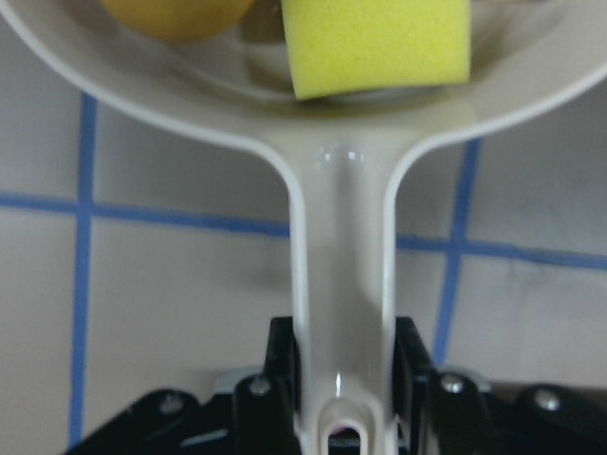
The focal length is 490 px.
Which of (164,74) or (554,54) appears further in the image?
(164,74)

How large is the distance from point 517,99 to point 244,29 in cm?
10.6

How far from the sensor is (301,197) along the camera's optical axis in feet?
0.483

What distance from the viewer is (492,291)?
0.318 meters

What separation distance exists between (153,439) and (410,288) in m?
0.243

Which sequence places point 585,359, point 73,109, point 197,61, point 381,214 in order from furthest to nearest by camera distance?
point 585,359 > point 73,109 > point 197,61 > point 381,214

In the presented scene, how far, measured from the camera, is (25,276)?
0.320 metres

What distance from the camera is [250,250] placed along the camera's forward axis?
31.5cm

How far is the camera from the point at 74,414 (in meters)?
0.336

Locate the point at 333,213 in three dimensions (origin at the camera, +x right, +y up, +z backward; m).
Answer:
(0.009, 0.004, -0.154)

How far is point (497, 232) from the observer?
311 millimetres

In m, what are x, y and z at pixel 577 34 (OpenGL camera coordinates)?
(0.087, 0.061, -0.154)

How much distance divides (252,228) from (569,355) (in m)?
0.224

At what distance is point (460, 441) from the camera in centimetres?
8.6

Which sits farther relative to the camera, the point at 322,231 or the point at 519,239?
the point at 519,239

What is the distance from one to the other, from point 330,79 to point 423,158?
143mm

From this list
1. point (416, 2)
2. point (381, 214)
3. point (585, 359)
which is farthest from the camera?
point (585, 359)

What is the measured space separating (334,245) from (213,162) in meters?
0.171

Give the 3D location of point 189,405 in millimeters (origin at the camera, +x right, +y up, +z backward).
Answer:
(-25, -39, -108)

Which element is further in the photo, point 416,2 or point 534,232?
point 534,232

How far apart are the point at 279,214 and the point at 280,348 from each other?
18.0 cm

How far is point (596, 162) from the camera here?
30.3 cm

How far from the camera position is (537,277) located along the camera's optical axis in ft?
1.036
